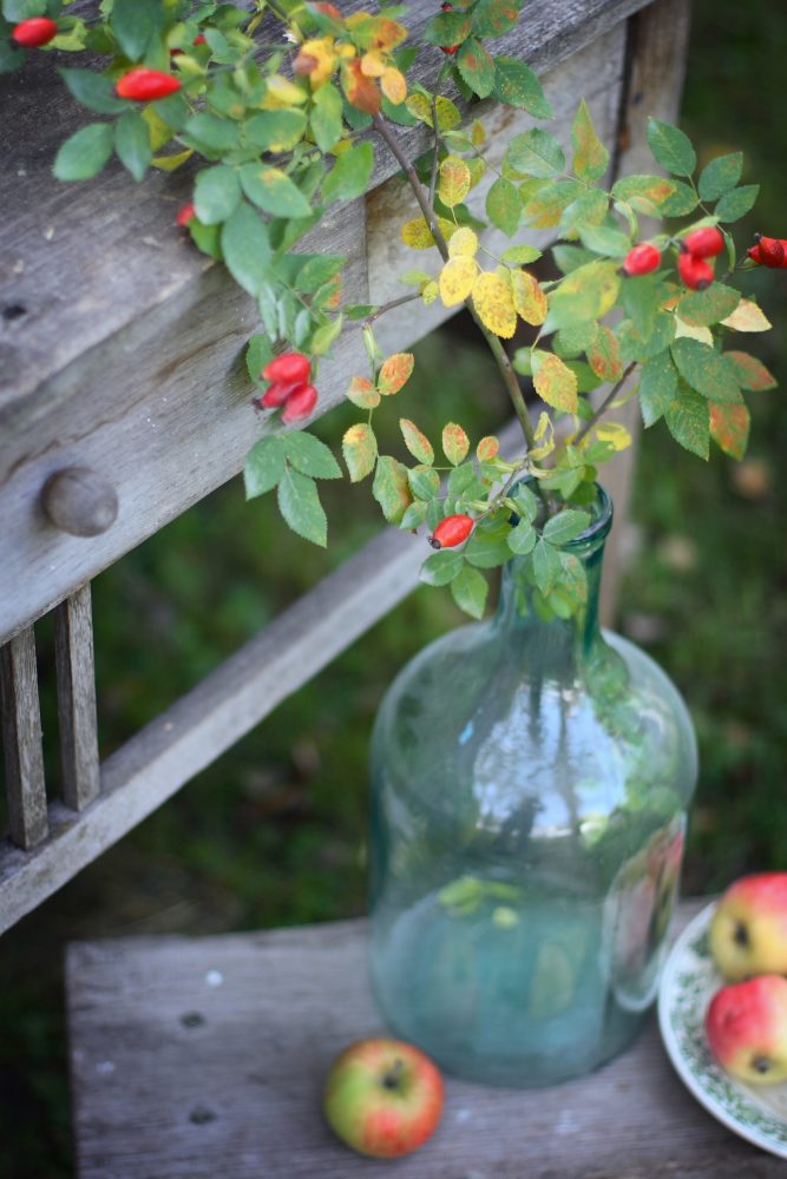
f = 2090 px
length of the glass vase (mm): 340
breadth of the glass vase (mm): 173
